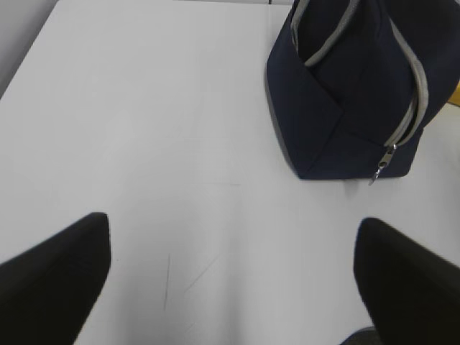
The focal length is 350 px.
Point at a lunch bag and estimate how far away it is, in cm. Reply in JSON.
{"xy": [345, 93], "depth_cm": 29.3}
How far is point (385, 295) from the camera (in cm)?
10.1
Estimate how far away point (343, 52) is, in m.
0.29
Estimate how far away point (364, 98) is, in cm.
28.5
